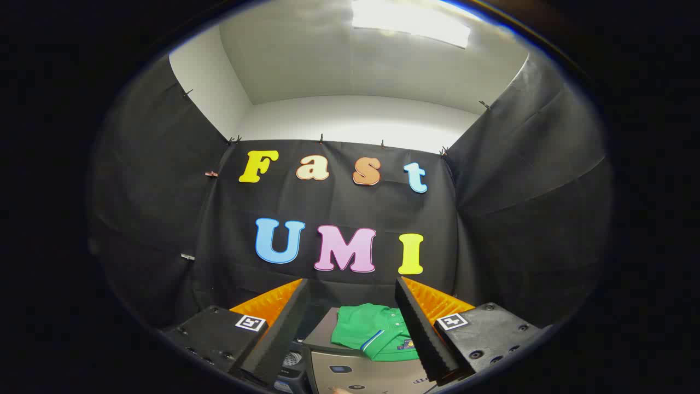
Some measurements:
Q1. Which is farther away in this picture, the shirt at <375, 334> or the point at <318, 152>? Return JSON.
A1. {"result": "point at <318, 152>"}

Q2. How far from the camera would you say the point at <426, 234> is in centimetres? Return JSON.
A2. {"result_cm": 106.3}

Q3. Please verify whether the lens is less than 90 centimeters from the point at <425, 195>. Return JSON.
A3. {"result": false}

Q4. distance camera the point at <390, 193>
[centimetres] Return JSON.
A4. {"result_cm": 119.7}

